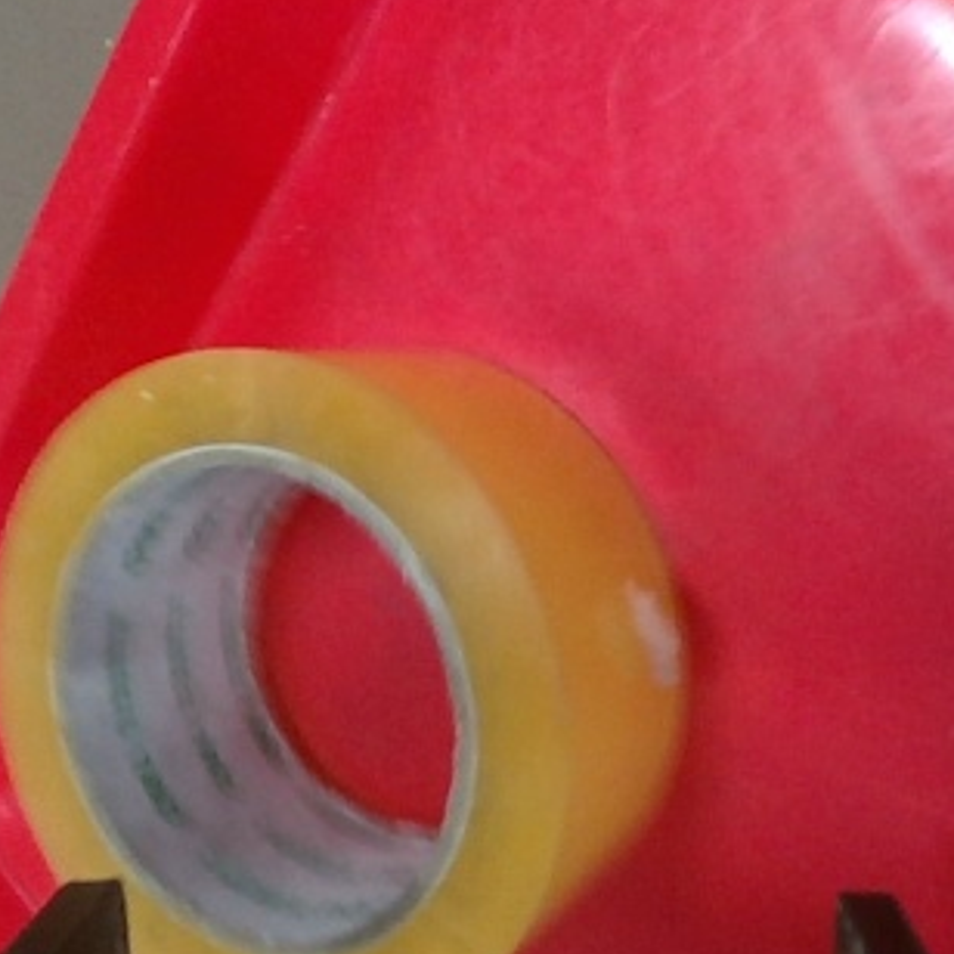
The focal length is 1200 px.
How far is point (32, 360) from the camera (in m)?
0.236
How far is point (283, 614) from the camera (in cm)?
24.6
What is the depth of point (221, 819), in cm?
21.4
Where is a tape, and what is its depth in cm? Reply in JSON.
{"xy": [580, 633], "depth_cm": 17.2}
